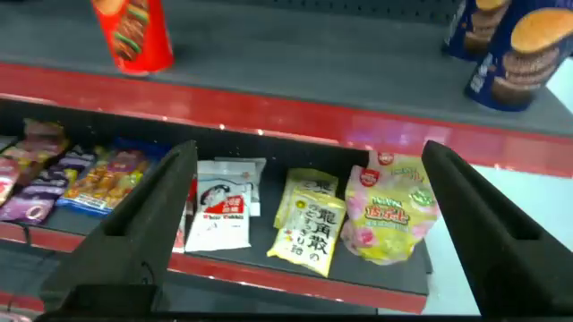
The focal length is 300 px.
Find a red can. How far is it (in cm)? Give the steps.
Location: (132, 18)
Edge pixels: (107, 40), (165, 25)
Size in pixels = √((165 − 107)² + (40 − 25)²) = 60 px
Physical size ≈ 6.0 cm
Depth = focal length × physical size / size in pixels = 300 × 6.0 / 60 = 30.0 cm
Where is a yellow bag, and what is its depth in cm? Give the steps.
Location: (307, 236)
Edge pixels: (286, 221), (336, 239)
Size in pixels = √((336 − 286)² + (239 − 221)²) = 53 px
Physical size ≈ 11.9 cm
Depth = focal length × physical size / size in pixels = 300 × 11.9 / 53 = 67.4 cm
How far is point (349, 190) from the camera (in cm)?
58.4
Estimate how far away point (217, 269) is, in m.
0.637
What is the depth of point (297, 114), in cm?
31.4
